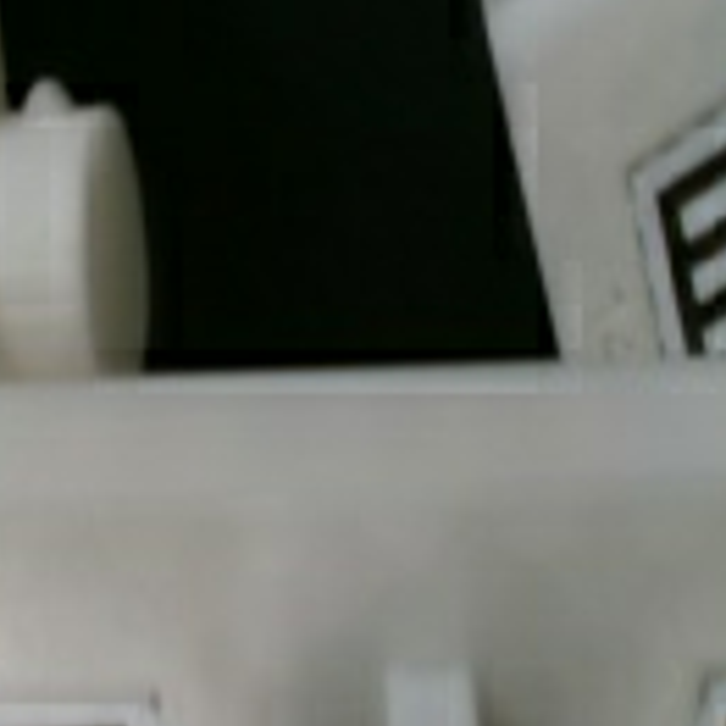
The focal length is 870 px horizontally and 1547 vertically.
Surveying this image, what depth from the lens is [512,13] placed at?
0.109 m

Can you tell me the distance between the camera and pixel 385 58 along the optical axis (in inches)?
4.83

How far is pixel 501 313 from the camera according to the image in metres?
0.129

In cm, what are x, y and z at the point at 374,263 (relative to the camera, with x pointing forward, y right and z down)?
(12.9, 0.2, -0.8)

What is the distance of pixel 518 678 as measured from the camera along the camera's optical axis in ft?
0.246

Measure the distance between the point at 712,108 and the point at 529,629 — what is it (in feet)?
0.177

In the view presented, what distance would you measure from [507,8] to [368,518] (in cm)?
5.2

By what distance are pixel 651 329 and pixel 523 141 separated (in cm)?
2.2

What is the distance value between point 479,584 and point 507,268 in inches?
2.32

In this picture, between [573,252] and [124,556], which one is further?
[573,252]

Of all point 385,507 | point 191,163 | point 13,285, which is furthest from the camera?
point 191,163

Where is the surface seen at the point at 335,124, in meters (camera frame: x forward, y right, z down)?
(0.125, -0.004, -0.019)

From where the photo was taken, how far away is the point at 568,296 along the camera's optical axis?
4.47 inches

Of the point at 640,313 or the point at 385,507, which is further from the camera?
the point at 640,313

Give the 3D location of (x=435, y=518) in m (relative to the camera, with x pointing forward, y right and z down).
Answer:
(0.071, 0.006, 0.007)

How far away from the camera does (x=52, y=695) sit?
0.075 meters

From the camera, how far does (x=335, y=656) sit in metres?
0.074

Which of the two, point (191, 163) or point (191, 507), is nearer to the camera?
point (191, 507)

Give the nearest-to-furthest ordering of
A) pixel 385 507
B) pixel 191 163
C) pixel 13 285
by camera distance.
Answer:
pixel 385 507 → pixel 13 285 → pixel 191 163

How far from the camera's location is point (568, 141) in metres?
0.110

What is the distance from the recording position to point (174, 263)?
0.431ft

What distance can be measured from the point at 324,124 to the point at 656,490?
67 mm

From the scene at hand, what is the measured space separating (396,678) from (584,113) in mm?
54
